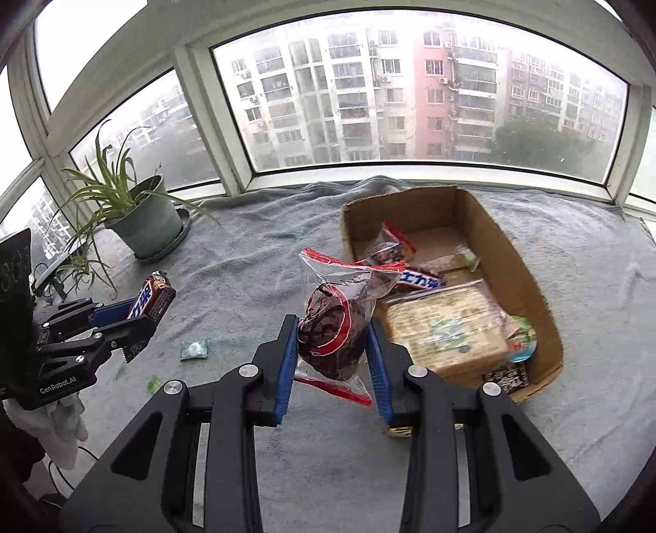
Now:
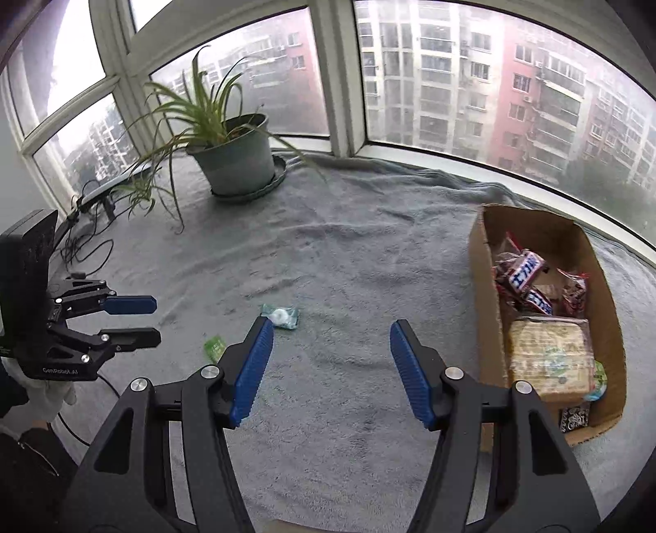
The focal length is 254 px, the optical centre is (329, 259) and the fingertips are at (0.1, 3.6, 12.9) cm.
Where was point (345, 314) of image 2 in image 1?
[243, 335]
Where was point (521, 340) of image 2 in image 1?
[398, 322]
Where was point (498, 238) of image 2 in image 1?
[375, 231]
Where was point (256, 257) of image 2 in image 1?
[173, 304]
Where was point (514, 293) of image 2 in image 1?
[387, 280]
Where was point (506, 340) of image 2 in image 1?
[386, 327]
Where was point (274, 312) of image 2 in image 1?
[190, 346]
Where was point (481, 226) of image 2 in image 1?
[342, 225]
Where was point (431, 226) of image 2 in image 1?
[312, 238]
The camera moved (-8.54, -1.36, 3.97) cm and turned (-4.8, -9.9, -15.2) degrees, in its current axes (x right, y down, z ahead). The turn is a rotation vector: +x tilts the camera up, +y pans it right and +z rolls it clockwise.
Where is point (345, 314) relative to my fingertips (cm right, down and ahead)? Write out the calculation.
Match in image 1: (243, 335)
Lens distortion: too large to triangulate
Estimated depth ≈ 25.7 cm
Right of the camera = (x - centre x) × depth / focal length = (345 - 329) × 25.7 / 254 = 1.6 cm
Down from the camera = (y - centre y) × depth / focal length = (314 - 259) × 25.7 / 254 = 5.6 cm
Offset = (right, down, depth) - fingertips = (1.6, 5.6, 25.7) - (0.1, 3.6, 12.9) = (1.5, 2.0, 12.8) cm
Is that point where the fingertips would close? no
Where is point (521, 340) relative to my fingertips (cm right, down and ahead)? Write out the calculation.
Match in image 1: (398, 322)
Lens distortion: too large to triangulate
Estimated depth ≈ 16.6 cm
Right of the camera ≈ 16.8 cm
Down from the camera ≈ 7.0 cm
Offset = (right, down, depth) - fingertips = (16.8, 7.0, 16.6) - (0.1, 3.6, 12.9) = (16.7, 3.4, 3.7) cm
Is that point where the fingertips would close? no
